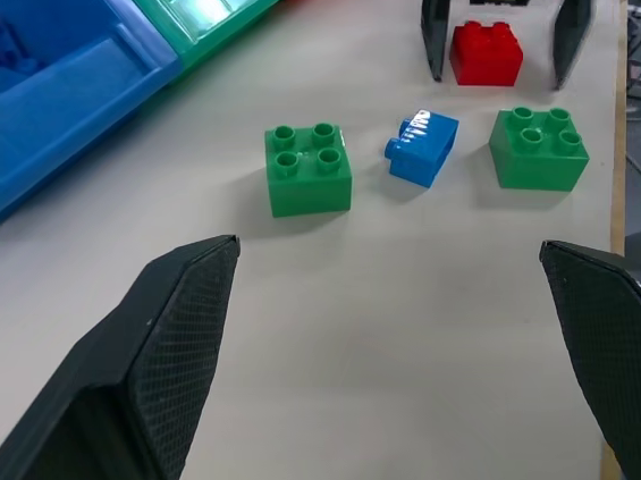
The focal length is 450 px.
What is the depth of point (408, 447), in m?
0.121
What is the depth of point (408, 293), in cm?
15.6
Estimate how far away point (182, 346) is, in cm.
6.9
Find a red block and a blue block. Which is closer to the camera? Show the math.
Red block: at (487, 56), depth ~ 23.3 cm
Blue block: at (419, 152), depth ~ 18.8 cm
Compare the depths: 18.8 < 23.3
Answer: blue block
